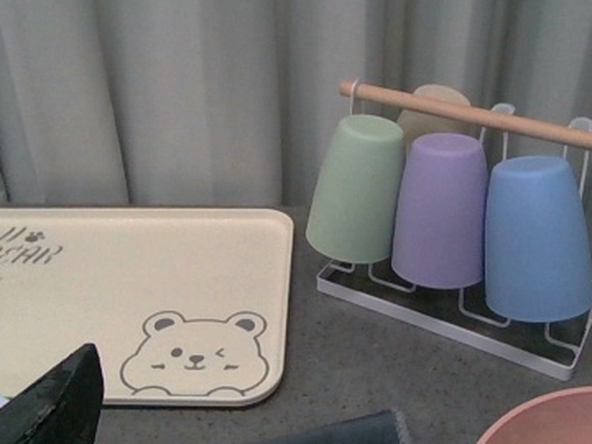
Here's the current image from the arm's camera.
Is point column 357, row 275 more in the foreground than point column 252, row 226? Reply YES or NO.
YES
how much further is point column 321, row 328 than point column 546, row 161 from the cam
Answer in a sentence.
Depth difference is 4.2 inches.
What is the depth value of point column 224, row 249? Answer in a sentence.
Its depth is about 26.5 inches.
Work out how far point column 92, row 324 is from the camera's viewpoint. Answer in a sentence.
The depth is 22.6 inches.
